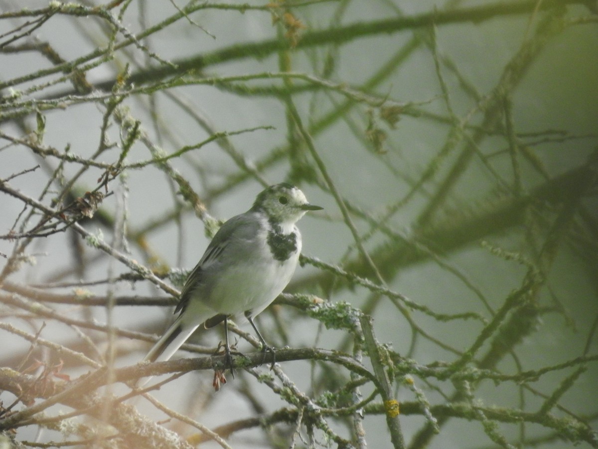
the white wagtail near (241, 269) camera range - 48.2 cm
